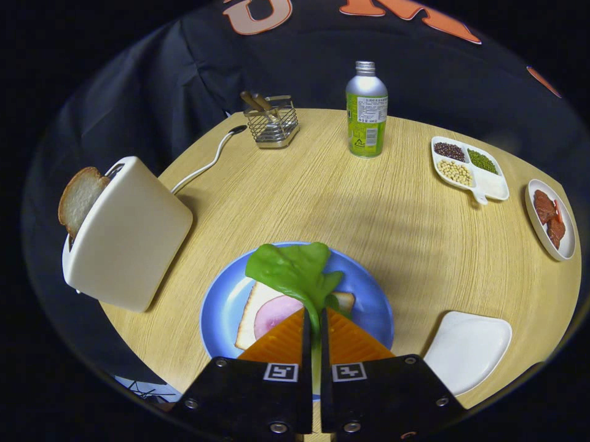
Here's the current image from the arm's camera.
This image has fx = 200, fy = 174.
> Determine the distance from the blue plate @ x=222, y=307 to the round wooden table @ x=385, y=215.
Between the blue plate @ x=222, y=307 and the round wooden table @ x=385, y=215, the distance is 25.0 cm.
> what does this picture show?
a gripper holding a green leaf over an open sandwich on a blue plate, on a wooden table with a toaster, a bottle and some small dishes.
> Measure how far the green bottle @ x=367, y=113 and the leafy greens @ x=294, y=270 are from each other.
Straight-line distance, the green bottle @ x=367, y=113 to the leafy greens @ x=294, y=270: 26.7 cm.
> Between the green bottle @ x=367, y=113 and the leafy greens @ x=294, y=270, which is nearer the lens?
Of the green bottle @ x=367, y=113 and the leafy greens @ x=294, y=270, the one nearer the lens is the leafy greens.
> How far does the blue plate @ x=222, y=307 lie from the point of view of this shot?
The blue plate @ x=222, y=307 lies at roughly 21.1 cm from the camera.
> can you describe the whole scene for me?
a gripper with orange fingers is holding a green leaf over a blue plate with a slice of bread and a round pink slice on it, all on a light wooden table. a white toaster with bread in it is on the left, and a green bottle and a small metal basket are toward the back. on the right there's a divided white dish with what look like beans, a dish with reddish-brown pieces of food, and an empty white plate.
